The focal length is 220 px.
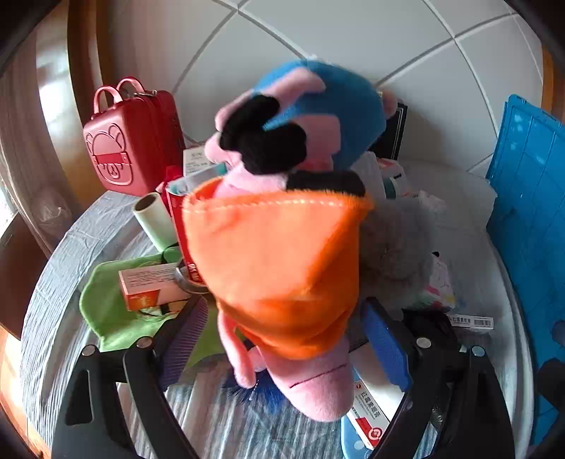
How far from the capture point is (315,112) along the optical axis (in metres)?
0.088

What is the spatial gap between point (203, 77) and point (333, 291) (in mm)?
632

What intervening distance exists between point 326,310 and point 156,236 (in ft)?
0.860

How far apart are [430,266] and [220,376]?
22.2 cm

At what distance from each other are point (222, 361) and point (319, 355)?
0.476 feet

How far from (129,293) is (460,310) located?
38.6cm

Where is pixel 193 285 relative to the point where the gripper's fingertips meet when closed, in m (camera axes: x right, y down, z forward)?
(-0.085, 0.010, 0.058)

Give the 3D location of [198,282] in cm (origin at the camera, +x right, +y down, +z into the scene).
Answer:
(-8.1, 4.2, 19.0)

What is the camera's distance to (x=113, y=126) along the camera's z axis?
26.9 cm

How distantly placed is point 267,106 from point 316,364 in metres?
0.132

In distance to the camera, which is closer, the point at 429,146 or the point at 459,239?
the point at 459,239

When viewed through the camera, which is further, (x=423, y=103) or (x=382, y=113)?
(x=423, y=103)

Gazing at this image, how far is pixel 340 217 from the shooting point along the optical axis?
0.063 meters

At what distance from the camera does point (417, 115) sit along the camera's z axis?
423 millimetres

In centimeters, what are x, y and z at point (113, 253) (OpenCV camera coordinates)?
(-30.6, 2.8, 29.9)

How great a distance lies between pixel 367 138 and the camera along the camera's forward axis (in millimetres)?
110

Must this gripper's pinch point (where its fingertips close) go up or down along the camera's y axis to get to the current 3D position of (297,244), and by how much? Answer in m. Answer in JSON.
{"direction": "up", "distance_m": 0.032}

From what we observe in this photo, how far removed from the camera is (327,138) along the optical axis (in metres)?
0.088

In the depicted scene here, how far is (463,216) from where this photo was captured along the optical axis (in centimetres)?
33.9

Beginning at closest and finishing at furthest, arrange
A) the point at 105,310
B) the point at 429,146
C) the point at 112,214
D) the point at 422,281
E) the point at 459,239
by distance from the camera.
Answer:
1. the point at 422,281
2. the point at 105,310
3. the point at 459,239
4. the point at 112,214
5. the point at 429,146

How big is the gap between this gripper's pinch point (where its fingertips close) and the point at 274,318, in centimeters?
4.3

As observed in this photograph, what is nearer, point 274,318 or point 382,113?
point 274,318

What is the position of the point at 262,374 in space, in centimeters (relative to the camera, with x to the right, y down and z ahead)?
(-2.1, 13.7, 18.6)

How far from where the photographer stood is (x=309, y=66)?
8.7 cm

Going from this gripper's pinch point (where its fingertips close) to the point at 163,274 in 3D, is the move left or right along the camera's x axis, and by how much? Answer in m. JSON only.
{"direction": "left", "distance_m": 0.125}

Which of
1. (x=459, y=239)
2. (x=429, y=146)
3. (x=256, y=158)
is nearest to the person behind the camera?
(x=256, y=158)

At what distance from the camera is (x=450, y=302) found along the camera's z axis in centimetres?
17.3
